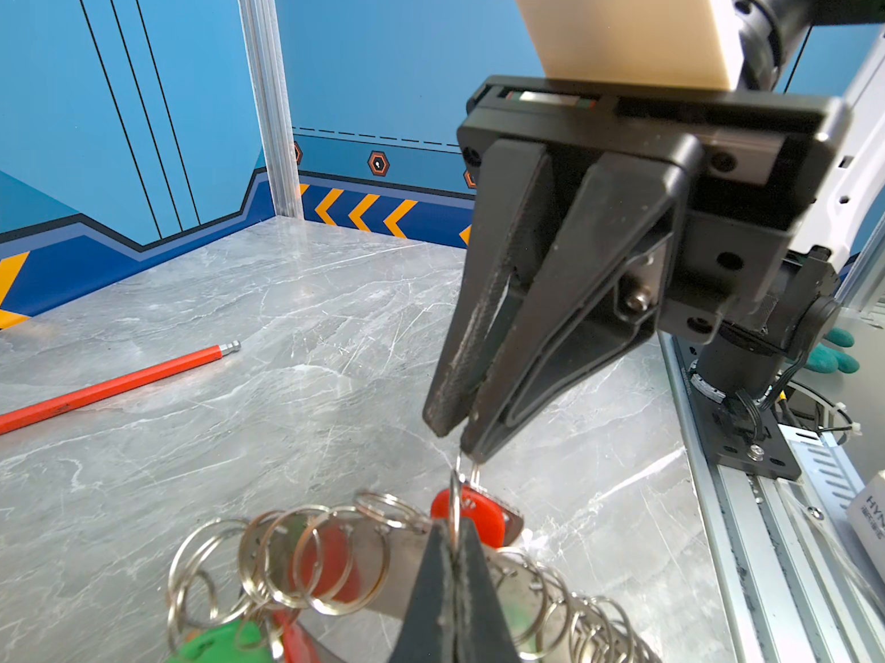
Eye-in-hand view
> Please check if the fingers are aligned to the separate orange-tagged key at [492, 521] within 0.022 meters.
Yes.
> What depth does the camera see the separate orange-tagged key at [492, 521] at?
In this image, the depth of the separate orange-tagged key at [492, 521] is roughly 0.098 meters.
